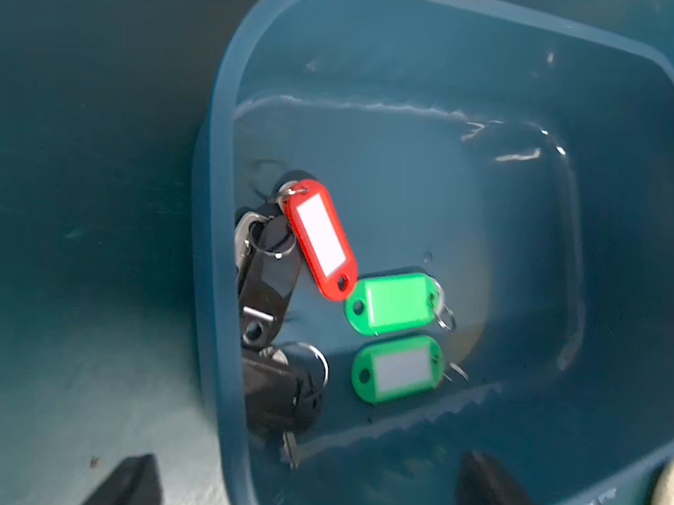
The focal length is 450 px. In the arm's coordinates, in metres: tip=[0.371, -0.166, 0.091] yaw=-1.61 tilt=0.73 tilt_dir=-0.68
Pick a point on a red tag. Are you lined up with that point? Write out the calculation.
Red tag: pixel (309, 209)
Where the gripper would land, going straight down: (210, 364)
Error right in the picture ≈ 0.034 m
Error up in the picture ≈ 0.051 m
Picture right, in the arm's axes = (cos(yaw), sin(yaw)) = (cos(-1.61), sin(-1.61)) = (-0.039, -0.999)
Picture up, in the arm's axes = (-sin(yaw), cos(yaw)) = (0.999, -0.039)
Move = error right × picture right + error up × picture up = 0.034 × (-0.039, -0.999) + 0.051 × (0.999, -0.039) = (0.050, -0.036) m
Goal = tip + move = (0.371, -0.166) + (0.050, -0.036) = (0.421, -0.202) m
Distance to move = √(0.050² + (-0.036)²) = 0.062 m
Lined up (within 0.02 m)? 0.062 ≥ 0.02, so no
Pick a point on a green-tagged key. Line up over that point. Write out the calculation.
Green-tagged key: pixel (399, 366)
Where the gripper would land, going straight down: (210, 364)
Error right in the picture ≈ 0.081 m
Error up in the picture ≈ -0.010 m
Picture right, in the arm's axes = (cos(yaw), sin(yaw)) = (cos(-1.61), sin(-1.61)) = (-0.039, -0.999)
Picture up, in the arm's axes = (-sin(yaw), cos(yaw)) = (0.999, -0.039)
Move = error right × picture right + error up × picture up = 0.081 × (-0.039, -0.999) + (-0.010) × (0.999, -0.039) = (-0.013, -0.081) m
Goal = tip + move = (0.371, -0.166) + (-0.013, -0.081) = (0.358, -0.247) m
Distance to move = √((-0.013)² + (-0.081)²) = 0.082 m
Lined up before the move (within 0.02 m)? 0.082 ≥ 0.02, so no
